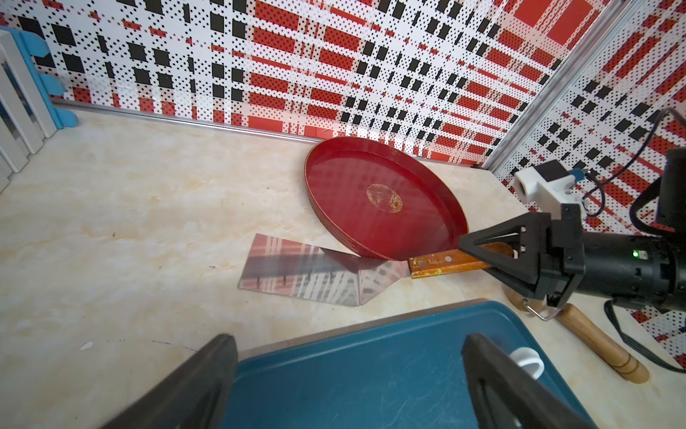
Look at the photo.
[INFO] the spatula handle seen at (x=438, y=262) depth: 28.2 cm
[INFO] more distant: the spot at pixel (x=543, y=19) or the spot at pixel (x=593, y=291): the spot at pixel (x=543, y=19)
[INFO] the spot at pixel (x=626, y=252) camera distance: 19.8 cm
[INFO] the spot at pixel (x=500, y=84) depth estimate: 59.2 cm
[INFO] farther of the spot at pixel (x=176, y=360) and the spot at pixel (x=405, y=299): the spot at pixel (x=405, y=299)
[INFO] the spot at pixel (x=150, y=288) distance from viewpoint: 21.8 cm
[INFO] 3D dist the spatula handle seen at (x=438, y=262) to the spot at pixel (x=543, y=19): 57.7 cm
